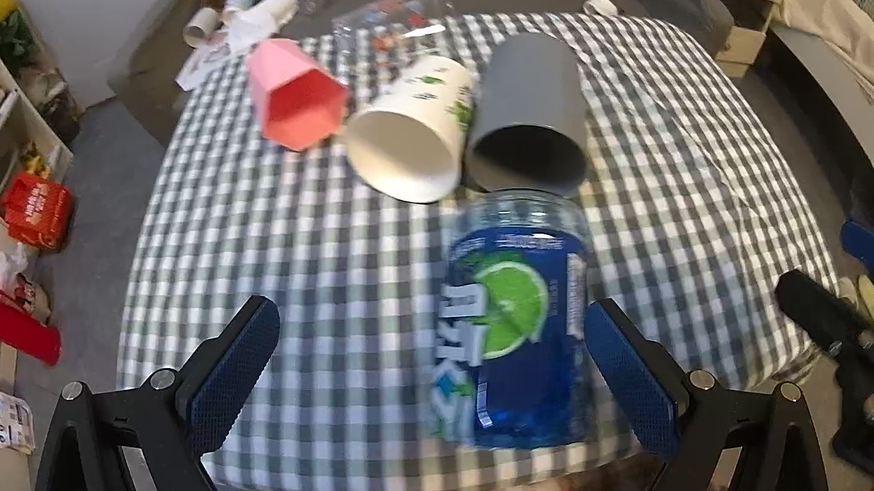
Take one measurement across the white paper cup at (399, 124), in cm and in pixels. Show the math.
Physical size: about 6.3 cm
Edge pixels: (353, 117), (464, 135)
Size in the image = sqrt((464 - 353)^2 + (135 - 117)^2) = 112 px
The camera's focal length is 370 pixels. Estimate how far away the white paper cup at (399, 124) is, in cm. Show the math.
Distance = focal length * physical size / size in the image = 370 * 6.3 / 112 = 20.8 cm
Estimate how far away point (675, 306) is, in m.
0.185
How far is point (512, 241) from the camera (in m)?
0.146
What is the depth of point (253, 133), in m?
0.286
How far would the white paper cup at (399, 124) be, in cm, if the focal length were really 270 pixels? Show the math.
Distance = focal length * physical size / size in the image = 270 * 6.3 / 112 = 15.2 cm
